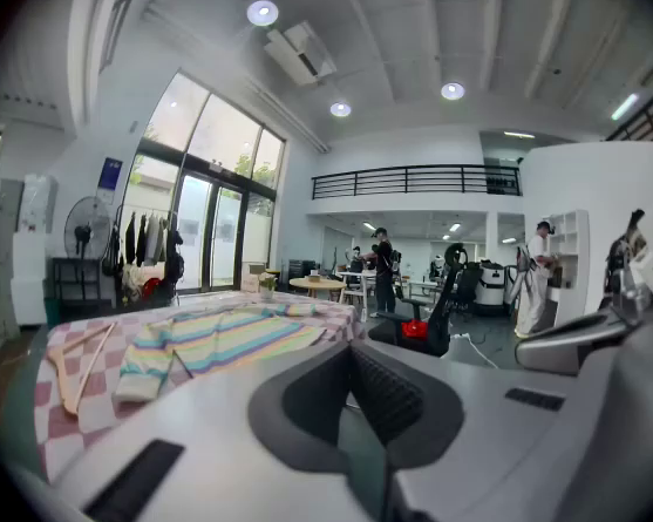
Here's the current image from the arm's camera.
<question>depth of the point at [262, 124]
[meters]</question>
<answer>About 4.085 meters</answer>
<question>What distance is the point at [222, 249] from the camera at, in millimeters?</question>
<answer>About 3792 millimeters</answer>
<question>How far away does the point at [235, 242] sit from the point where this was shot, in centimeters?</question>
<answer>About 407.2 centimeters</answer>
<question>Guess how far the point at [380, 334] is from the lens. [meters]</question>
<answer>About 1.204 meters</answer>
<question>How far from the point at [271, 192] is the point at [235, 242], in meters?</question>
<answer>About 1.745 meters</answer>
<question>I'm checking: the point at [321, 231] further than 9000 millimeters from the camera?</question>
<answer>No</answer>
